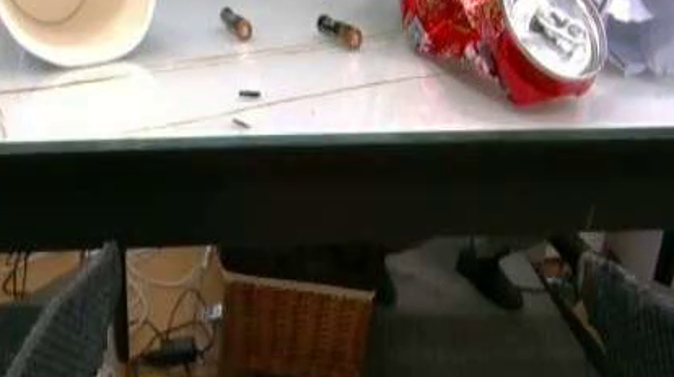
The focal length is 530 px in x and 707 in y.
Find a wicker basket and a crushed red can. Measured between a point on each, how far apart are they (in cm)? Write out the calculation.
Wicker basket: pixel (287, 329), depth ≈ 106.2 cm
Crushed red can: pixel (526, 28), depth ≈ 23.8 cm
Gap across the image ≈ 22.7 cm
Depth gap = 106.2 − 23.8 = 82.4 cm
Total distance = √(gap across the image² + depth gap²) = √(22.7² + 82.4²) = 85.5 cm
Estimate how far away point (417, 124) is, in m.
0.234
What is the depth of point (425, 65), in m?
0.299
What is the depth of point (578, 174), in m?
0.237
